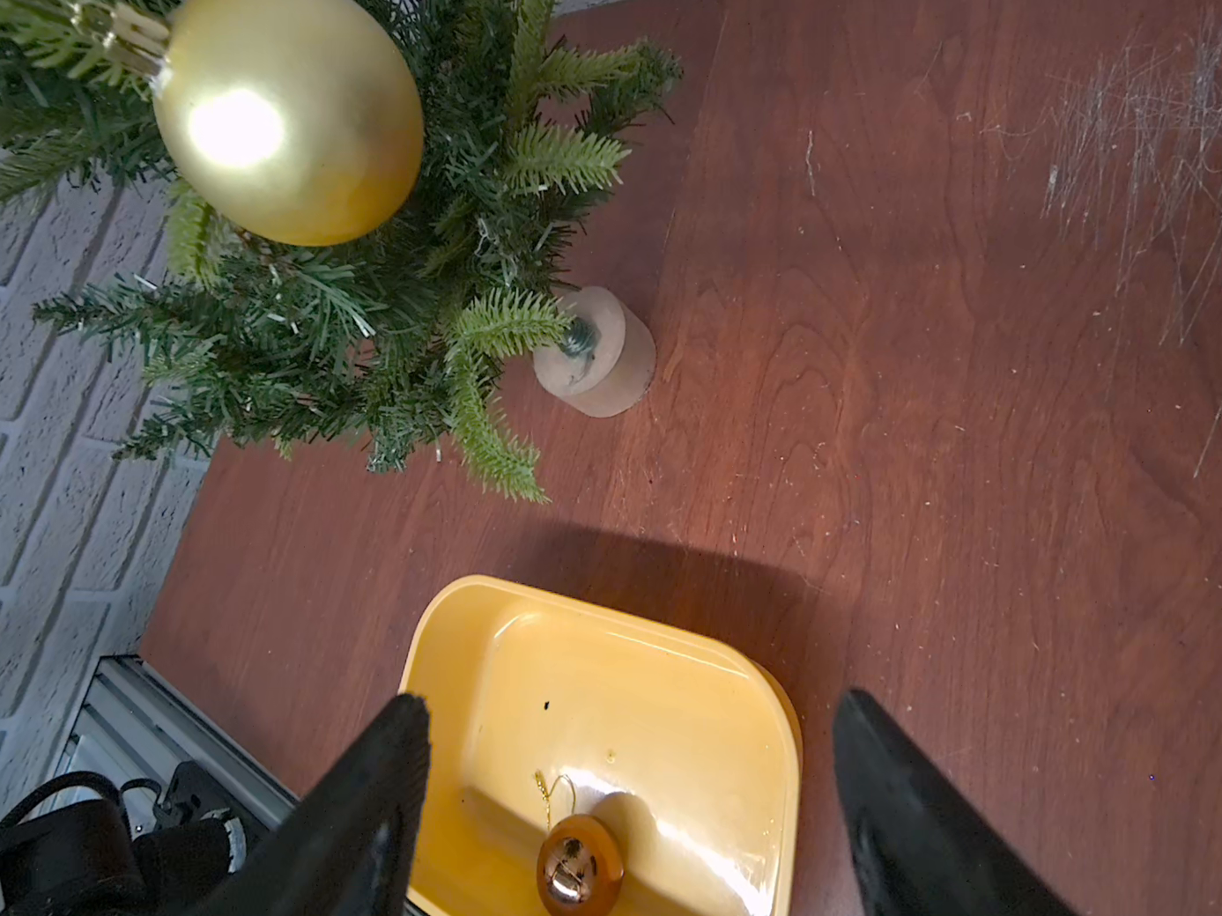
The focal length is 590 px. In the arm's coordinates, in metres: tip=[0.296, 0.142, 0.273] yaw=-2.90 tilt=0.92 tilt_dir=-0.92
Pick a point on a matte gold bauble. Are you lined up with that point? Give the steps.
Matte gold bauble: pixel (287, 100)
Going straight down, the gripper lands at: (867, 661)
Offset right in the picture ≈ -0.062 m
Offset up in the picture ≈ 0.110 m
Picture right, in the arm's axes = (cos(yaw), sin(yaw)) = (cos(-2.90), sin(-2.90)) = (-0.971, -0.239)
Picture up, in the arm's axes = (-sin(yaw), cos(yaw)) = (0.239, -0.971)
Move = offset right · picture right + offset up · picture up = -0.062 · (-0.971, -0.239) + 0.110 · (0.239, -0.971) = (0.086, -0.092) m
New position = tip + move = (0.296, 0.142) + (0.086, -0.092) = (0.382, 0.050) m
Length of the move = √(0.086² + (-0.092)²) = 0.126 m
Lined up (within 0.02 m)? 0.126 ≥ 0.02, so no
